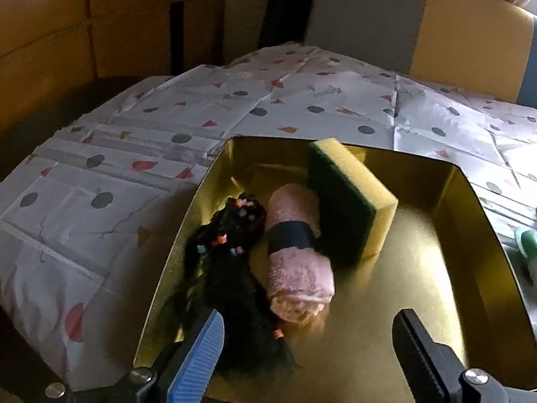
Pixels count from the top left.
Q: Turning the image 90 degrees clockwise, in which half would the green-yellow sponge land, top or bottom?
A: bottom
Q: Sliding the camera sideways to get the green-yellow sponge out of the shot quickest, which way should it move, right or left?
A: left
